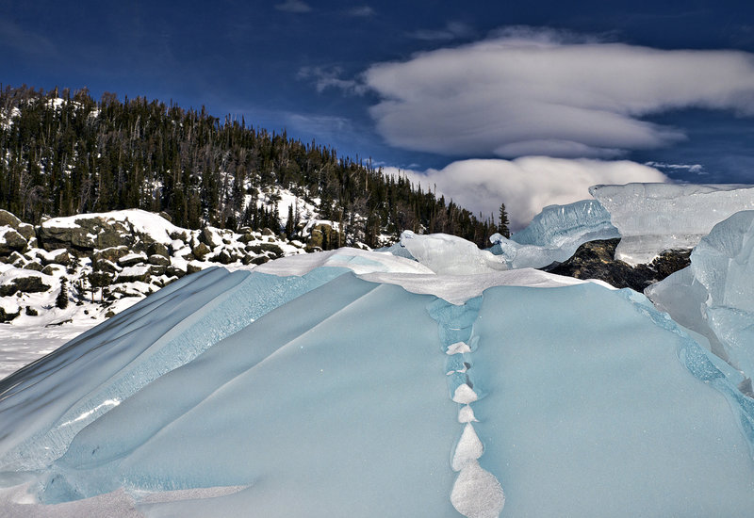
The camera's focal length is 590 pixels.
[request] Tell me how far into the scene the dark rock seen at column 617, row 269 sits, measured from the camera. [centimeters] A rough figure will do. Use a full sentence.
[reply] The z-distance from the camera to the dark rock seen at column 617, row 269 is 482 centimetres.
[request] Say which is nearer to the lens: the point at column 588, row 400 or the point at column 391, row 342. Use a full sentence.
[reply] Depth-wise, of the point at column 588, row 400 and the point at column 391, row 342, the nearer is the point at column 588, row 400.
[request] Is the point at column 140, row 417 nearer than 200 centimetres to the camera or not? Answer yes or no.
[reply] no
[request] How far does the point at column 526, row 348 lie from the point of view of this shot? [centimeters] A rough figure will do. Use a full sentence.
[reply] The estimated depth of the point at column 526, row 348 from the camera is 315 centimetres.
